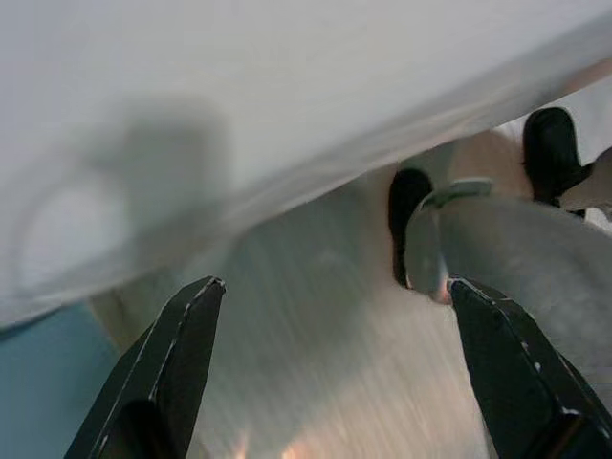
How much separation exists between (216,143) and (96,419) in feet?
0.450

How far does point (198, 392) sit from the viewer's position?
8.7 centimetres

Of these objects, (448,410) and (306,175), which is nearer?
(306,175)

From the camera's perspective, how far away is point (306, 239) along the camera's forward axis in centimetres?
64.1

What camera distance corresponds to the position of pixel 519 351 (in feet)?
0.254

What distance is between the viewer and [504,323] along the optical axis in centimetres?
8.4

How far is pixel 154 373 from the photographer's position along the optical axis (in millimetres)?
69

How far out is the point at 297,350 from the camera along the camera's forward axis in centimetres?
67.6

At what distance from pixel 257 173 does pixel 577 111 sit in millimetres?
659

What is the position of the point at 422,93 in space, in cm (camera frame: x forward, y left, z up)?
(17.4, -5.0, 6.0)

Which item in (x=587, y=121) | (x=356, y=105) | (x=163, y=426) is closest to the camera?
(x=163, y=426)

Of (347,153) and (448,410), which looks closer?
(347,153)

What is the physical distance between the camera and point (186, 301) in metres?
0.090

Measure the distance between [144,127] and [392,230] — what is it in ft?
1.618

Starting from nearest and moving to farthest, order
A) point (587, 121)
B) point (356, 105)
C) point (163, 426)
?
point (163, 426) < point (356, 105) < point (587, 121)

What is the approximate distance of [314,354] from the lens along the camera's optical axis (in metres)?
0.674

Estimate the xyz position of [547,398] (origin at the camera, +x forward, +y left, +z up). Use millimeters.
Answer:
(68, -42, -30)

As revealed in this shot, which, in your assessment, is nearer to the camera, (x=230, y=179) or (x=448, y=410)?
(x=230, y=179)

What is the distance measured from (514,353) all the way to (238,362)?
67.2 centimetres

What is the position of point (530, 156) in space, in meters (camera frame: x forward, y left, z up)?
(0.603, -0.344, 0.112)

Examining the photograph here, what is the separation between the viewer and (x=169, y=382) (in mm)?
72

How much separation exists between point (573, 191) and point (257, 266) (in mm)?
492

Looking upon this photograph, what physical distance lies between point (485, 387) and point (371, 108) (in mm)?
125
